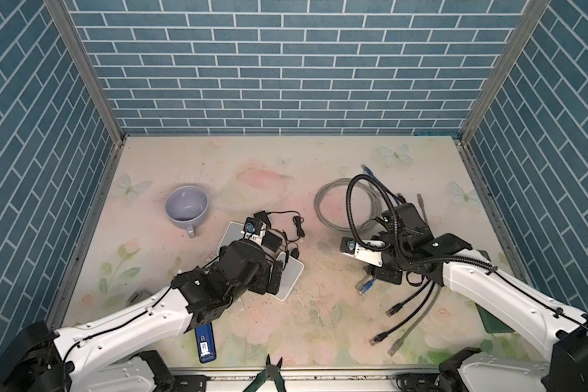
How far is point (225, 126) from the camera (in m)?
1.26
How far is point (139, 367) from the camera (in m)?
0.63
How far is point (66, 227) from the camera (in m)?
0.97
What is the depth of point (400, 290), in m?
0.90
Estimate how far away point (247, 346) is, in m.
0.82
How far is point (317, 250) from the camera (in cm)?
97.3
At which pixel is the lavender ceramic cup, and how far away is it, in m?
(185, 205), 1.028 m
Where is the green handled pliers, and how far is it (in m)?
(271, 369), 0.780 m
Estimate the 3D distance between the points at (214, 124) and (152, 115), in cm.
20.4
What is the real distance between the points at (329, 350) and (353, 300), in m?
0.13
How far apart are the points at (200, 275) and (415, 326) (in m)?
0.53
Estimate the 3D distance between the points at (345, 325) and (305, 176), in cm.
45.4
